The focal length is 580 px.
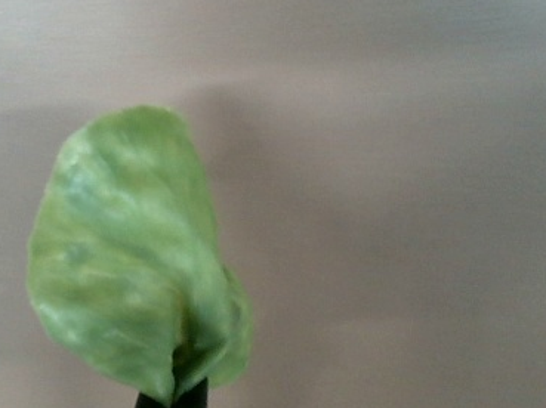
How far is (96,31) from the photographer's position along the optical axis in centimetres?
18.7

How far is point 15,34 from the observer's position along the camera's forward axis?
18.4 cm

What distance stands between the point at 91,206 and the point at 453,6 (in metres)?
0.14

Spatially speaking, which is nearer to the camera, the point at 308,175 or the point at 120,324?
the point at 120,324

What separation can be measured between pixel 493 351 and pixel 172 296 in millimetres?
156

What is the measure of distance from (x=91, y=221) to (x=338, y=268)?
11.1 centimetres

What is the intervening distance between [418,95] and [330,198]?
0.154 feet

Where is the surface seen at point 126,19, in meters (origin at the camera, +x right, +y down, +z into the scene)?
(-0.049, -0.061, 0.187)

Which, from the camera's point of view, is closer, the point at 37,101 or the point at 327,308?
the point at 37,101

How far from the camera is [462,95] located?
0.680ft

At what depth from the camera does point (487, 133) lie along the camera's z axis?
0.21 meters

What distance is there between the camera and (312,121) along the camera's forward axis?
205 millimetres

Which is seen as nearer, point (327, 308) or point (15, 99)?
point (15, 99)

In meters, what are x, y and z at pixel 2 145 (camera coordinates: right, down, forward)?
(-0.096, -0.021, 0.195)

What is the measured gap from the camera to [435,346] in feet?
0.79

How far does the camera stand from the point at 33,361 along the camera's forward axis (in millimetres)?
223

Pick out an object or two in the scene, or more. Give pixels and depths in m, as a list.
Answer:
- pale green leaf (126, 252): 0.142 m

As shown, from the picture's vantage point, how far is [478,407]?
25.1 centimetres
